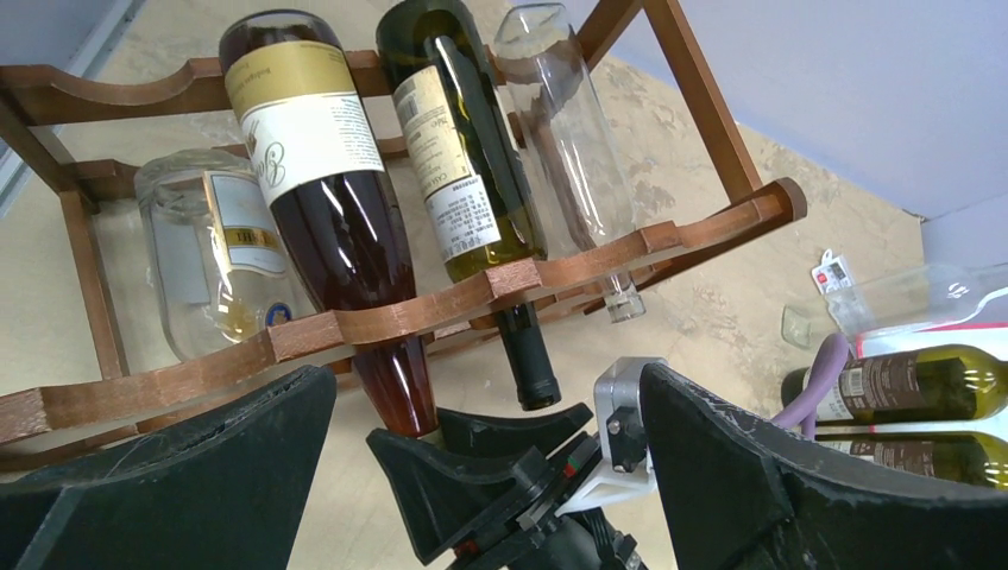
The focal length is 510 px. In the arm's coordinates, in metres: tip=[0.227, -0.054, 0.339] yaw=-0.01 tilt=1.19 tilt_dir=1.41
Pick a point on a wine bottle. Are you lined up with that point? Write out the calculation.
Wine bottle: pixel (288, 82)
Going straight down, the gripper lands at: (359, 435)
Offset right in the picture: about -0.079 m
Offset up in the picture: about 0.176 m
Picture right, in the arm's axes = (cos(yaw), sin(yaw)) = (cos(-0.01), sin(-0.01)) = (1.000, -0.010)
Picture up, in the arm's axes = (-sin(yaw), cos(yaw)) = (0.010, 1.000)
Move = offset right * picture right + offset up * picture up = -0.079 * (1.000, -0.010) + 0.176 * (0.010, 1.000) = (-0.077, 0.177) m
Target = tip + move = (0.227, -0.054) + (-0.077, 0.177) = (0.150, 0.123) m
Length of the move = sqrt((-0.077)^2 + 0.177^2) = 0.193 m
Lined up (within 0.02 m)? 0.193 >= 0.02, so no
